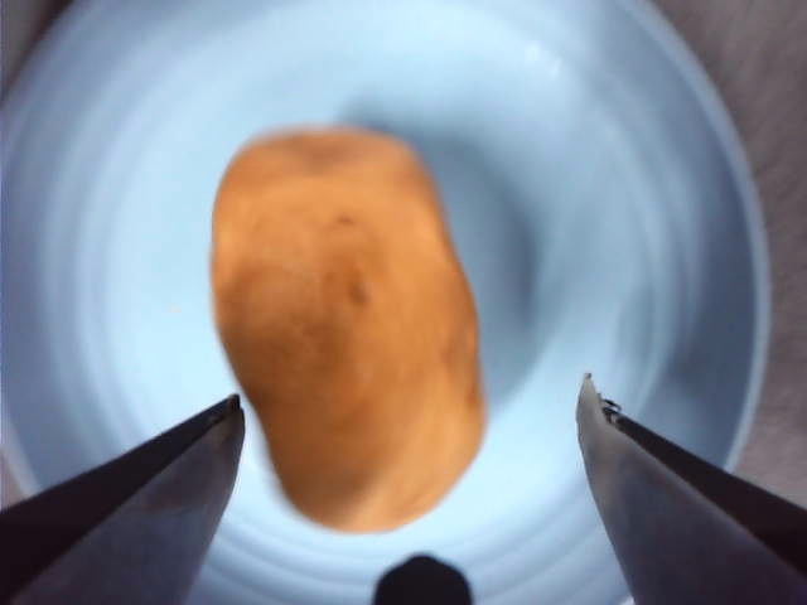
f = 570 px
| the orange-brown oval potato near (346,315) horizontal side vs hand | left |
